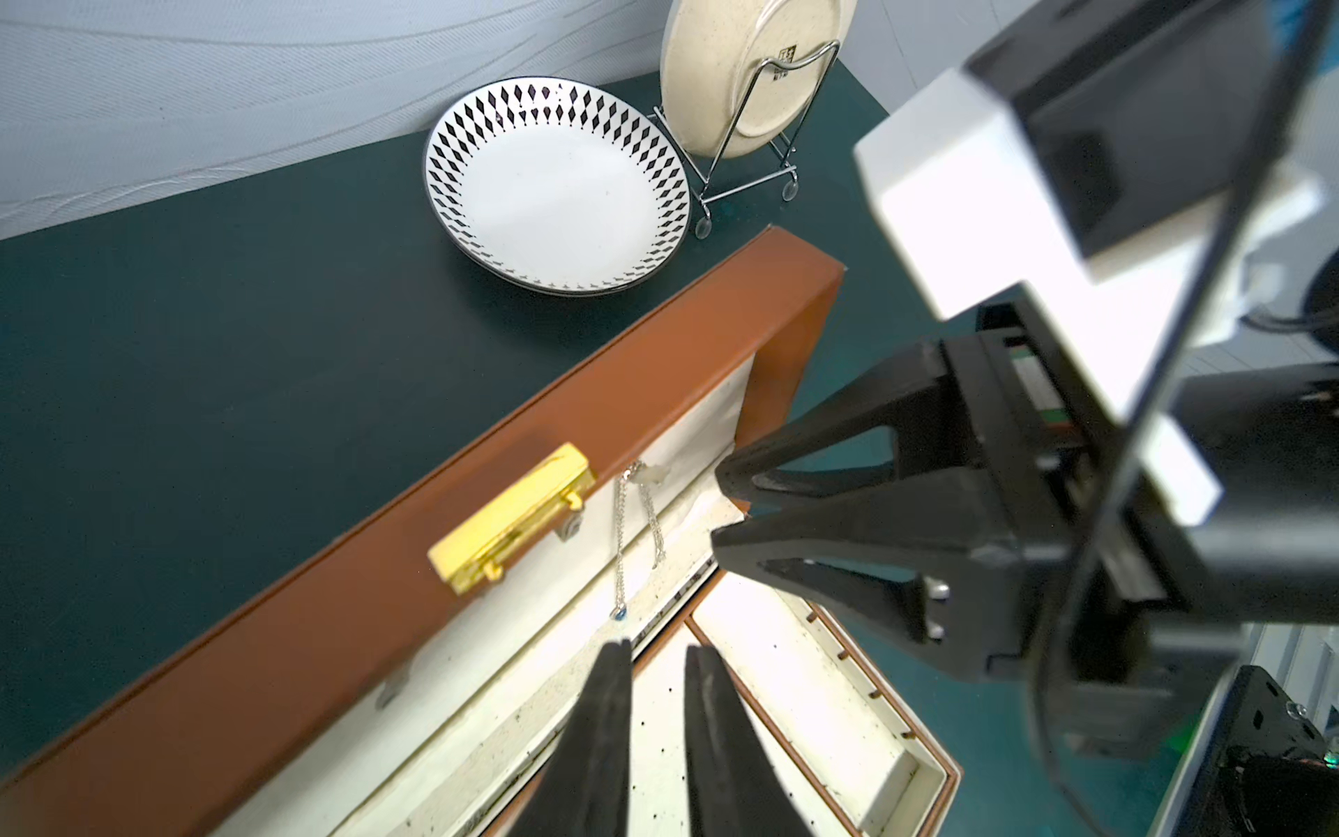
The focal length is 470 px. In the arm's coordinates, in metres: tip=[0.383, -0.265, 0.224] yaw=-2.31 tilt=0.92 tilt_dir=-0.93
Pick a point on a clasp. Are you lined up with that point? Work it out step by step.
Clasp: pixel (511, 518)
Spot straight below the gripper: (662, 669)
Gap right in the picture ~ -0.032 m
Gap up in the picture ~ 0.025 m
Picture right, in the arm's axes = (cos(yaw), sin(yaw)) = (cos(-2.31), sin(-2.31)) = (-0.674, -0.739)
Picture up, in the arm's axes = (-sin(yaw), cos(yaw)) = (0.739, -0.674)
Move = gap right * picture right + gap up * picture up = -0.032 * (-0.674, -0.739) + 0.025 * (0.739, -0.674) = (0.040, 0.007) m
Goal = tip + move = (0.383, -0.265) + (0.040, 0.007) = (0.423, -0.258) m
Length of the move = sqrt(0.040**2 + 0.007**2) = 0.041 m
Lined up (within 0.02 m)? 0.041 >= 0.02, so no
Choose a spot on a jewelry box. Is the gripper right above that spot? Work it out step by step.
Jewelry box: pixel (326, 637)
Spot straight below the gripper: (662, 669)
Gap right in the picture ~ -0.062 m
Gap up in the picture ~ 0.006 m
Picture right, in the arm's axes = (cos(yaw), sin(yaw)) = (cos(-2.31), sin(-2.31)) = (-0.674, -0.739)
Picture up, in the arm's axes = (-sin(yaw), cos(yaw)) = (0.739, -0.674)
Move = gap right * picture right + gap up * picture up = -0.062 * (-0.674, -0.739) + 0.006 * (0.739, -0.674) = (0.046, 0.042) m
Goal = tip + move = (0.383, -0.265) + (0.046, 0.042) = (0.429, -0.223) m
Length of the move = sqrt(0.046**2 + 0.042**2) = 0.062 m
Lined up (within 0.02 m)? 0.062 >= 0.02, so no
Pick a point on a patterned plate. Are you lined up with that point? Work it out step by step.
Patterned plate: pixel (558, 189)
Spot straight below the gripper: (662, 669)
Gap right in the picture ~ -0.041 m
Gap up in the picture ~ 0.331 m
Picture right, in the arm's axes = (cos(yaw), sin(yaw)) = (cos(-2.31), sin(-2.31)) = (-0.674, -0.739)
Picture up, in the arm's axes = (-sin(yaw), cos(yaw)) = (0.739, -0.674)
Move = gap right * picture right + gap up * picture up = -0.041 * (-0.674, -0.739) + 0.331 * (0.739, -0.674) = (0.272, -0.193) m
Goal = tip + move = (0.383, -0.265) + (0.272, -0.193) = (0.655, -0.458) m
Length of the move = sqrt(0.272**2 + (-0.193)**2) = 0.334 m
Lined up (within 0.02 m)? 0.334 >= 0.02, so no
